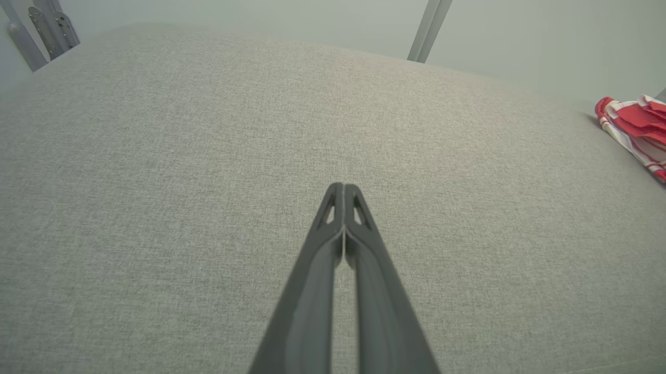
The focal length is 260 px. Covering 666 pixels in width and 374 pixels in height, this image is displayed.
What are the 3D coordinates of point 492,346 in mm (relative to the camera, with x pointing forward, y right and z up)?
(163, 107, -113)

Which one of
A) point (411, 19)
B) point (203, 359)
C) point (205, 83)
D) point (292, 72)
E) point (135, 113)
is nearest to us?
point (203, 359)

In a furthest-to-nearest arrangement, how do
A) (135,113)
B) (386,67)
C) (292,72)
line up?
(386,67), (292,72), (135,113)

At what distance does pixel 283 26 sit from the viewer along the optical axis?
25.00 inches

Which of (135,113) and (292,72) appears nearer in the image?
(135,113)

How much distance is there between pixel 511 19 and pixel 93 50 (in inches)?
34.67

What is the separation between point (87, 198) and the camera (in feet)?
0.54

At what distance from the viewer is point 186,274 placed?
5.94 inches

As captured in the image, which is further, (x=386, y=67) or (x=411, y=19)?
(x=411, y=19)

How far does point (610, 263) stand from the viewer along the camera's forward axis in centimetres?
21.2

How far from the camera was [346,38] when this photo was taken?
66.0 centimetres

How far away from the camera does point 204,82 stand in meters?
0.27

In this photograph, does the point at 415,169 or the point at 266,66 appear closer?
the point at 415,169

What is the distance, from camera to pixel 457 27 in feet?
2.17

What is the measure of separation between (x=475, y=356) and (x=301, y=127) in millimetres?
223

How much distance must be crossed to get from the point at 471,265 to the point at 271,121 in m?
0.21

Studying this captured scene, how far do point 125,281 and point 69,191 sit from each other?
8.3 centimetres

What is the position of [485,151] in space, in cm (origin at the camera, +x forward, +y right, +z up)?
(26.9, 16.4, 2.8)

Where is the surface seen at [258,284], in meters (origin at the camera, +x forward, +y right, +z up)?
(0.155, -0.046, -0.067)

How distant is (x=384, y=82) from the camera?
1.102 ft

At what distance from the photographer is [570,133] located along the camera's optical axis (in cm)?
34.4

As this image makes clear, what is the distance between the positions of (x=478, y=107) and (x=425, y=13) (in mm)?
435

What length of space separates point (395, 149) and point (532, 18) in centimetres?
72.2
